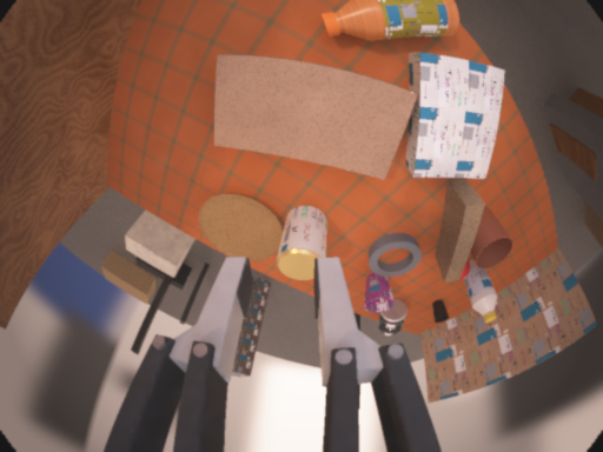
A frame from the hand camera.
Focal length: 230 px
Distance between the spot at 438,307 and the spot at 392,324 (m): 0.160
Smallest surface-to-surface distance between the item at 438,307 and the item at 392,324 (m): 0.094
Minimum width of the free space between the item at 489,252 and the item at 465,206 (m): 0.010
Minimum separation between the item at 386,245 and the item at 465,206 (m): 0.043
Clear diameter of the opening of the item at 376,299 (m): 0.065
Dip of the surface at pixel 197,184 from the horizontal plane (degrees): 0
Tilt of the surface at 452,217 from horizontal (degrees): 90
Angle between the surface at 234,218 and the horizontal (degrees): 0
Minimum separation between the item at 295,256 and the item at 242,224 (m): 0.009
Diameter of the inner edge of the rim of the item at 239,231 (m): 0.177
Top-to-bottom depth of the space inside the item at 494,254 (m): 0.082
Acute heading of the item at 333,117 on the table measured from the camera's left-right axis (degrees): 10
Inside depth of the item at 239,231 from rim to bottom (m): 0.010
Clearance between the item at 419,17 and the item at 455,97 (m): 0.021
